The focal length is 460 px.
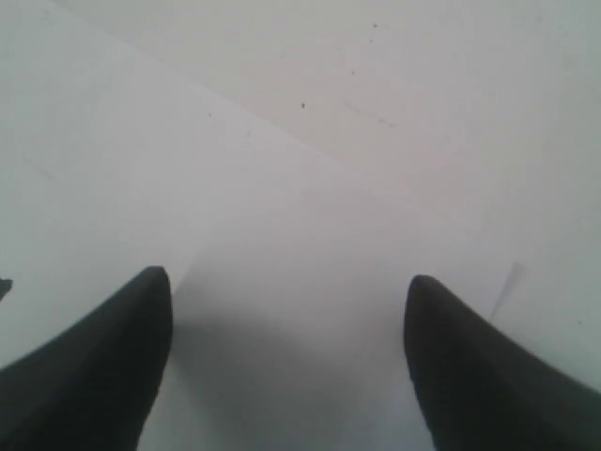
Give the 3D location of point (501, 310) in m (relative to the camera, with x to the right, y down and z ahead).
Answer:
(0.060, 0.031, 0.138)

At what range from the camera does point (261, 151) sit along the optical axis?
0.502 feet

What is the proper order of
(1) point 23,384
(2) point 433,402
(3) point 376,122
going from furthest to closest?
(3) point 376,122
(2) point 433,402
(1) point 23,384

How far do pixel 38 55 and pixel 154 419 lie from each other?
127 millimetres

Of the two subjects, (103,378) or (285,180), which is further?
(285,180)

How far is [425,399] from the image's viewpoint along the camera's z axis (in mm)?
108

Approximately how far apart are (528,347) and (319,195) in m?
0.075

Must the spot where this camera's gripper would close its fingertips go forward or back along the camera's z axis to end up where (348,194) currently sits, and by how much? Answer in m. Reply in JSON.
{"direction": "forward", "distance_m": 0.029}

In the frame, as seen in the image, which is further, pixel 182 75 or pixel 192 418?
pixel 182 75

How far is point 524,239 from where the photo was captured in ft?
0.480

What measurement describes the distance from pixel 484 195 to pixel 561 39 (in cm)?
7.5

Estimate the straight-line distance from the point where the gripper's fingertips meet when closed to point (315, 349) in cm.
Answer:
1.5

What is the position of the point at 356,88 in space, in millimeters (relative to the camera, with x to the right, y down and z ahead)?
(20, -41, 164)

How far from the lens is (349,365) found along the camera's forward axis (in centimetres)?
13.0

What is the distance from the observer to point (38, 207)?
14.2cm

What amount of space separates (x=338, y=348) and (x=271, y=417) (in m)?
0.026

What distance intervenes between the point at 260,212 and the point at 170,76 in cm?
6.0

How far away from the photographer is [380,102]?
0.532ft

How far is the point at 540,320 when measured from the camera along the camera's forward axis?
0.137 m

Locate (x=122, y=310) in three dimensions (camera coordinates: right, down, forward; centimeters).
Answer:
(-3.5, 2.1, 9.2)

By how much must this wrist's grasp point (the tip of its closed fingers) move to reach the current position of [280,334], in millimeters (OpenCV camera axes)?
(-5, 5, 12)

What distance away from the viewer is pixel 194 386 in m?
0.126

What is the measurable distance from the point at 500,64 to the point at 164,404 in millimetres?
159

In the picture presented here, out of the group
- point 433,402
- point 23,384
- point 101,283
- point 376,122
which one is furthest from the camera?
point 376,122

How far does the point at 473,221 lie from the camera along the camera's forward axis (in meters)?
0.148

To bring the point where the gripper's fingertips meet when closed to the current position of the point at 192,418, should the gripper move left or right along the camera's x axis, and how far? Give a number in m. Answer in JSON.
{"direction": "left", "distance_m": 0.028}

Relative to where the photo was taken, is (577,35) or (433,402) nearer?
(433,402)
